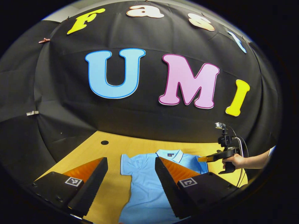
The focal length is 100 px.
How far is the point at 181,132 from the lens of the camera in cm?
65.0

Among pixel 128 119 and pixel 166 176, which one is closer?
pixel 166 176

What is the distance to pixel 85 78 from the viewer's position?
45.7 cm

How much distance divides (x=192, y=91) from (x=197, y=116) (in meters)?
0.188

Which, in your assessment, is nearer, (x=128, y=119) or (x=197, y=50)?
(x=197, y=50)

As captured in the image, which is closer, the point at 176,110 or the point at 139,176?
the point at 139,176

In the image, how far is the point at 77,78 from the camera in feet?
1.493

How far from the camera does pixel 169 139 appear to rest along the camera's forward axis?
2.263 feet

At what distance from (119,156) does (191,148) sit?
494 millimetres

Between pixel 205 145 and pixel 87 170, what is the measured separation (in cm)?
82.1

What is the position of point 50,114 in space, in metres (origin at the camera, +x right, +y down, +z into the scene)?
(-0.714, 0.011, 0.455)

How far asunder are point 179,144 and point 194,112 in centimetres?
29.1

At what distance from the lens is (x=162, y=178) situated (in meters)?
0.100

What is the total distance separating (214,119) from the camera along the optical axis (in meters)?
0.578

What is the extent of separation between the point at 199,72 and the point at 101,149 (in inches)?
29.83

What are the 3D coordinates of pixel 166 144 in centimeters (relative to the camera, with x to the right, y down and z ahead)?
(12.6, 25.6, 67.5)

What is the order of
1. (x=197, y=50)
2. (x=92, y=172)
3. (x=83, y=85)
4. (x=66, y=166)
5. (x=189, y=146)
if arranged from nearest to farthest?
(x=92, y=172) → (x=66, y=166) → (x=197, y=50) → (x=83, y=85) → (x=189, y=146)

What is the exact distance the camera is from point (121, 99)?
0.533 m

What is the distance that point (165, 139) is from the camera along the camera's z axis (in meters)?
0.691

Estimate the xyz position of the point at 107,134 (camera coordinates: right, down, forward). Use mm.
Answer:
(-326, 196, 706)

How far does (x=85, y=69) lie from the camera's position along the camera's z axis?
434mm

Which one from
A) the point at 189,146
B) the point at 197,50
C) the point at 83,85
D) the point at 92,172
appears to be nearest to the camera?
the point at 92,172

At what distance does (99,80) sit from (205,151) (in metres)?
0.858
